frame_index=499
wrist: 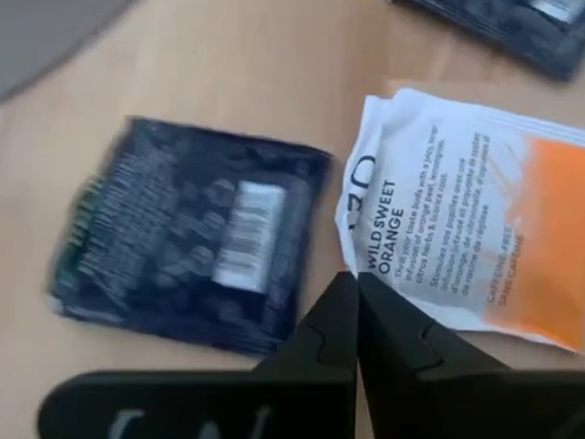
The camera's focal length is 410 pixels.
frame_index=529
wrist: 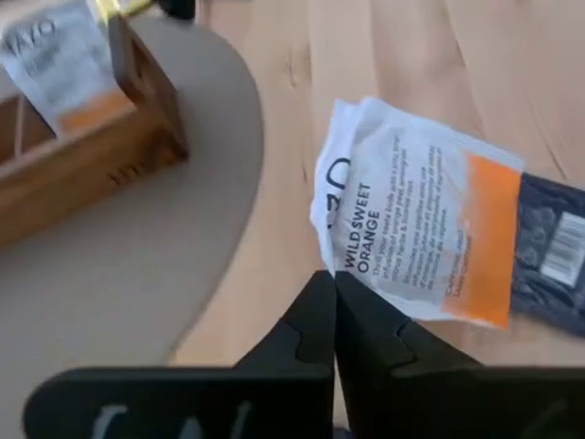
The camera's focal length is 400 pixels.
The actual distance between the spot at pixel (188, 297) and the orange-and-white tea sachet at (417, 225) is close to 13.4 cm.
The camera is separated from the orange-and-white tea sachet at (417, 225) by 11.5 cm.
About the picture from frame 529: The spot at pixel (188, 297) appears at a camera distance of 20.6 cm.
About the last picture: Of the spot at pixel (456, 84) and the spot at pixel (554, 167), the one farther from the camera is the spot at pixel (456, 84).
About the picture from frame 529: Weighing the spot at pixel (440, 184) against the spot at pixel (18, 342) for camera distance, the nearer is the spot at pixel (440, 184).
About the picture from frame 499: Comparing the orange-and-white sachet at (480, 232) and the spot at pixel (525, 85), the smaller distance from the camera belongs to the orange-and-white sachet at (480, 232).
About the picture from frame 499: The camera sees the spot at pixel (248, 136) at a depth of 12.8 cm.
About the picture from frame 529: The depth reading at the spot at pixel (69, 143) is 21.8 cm.
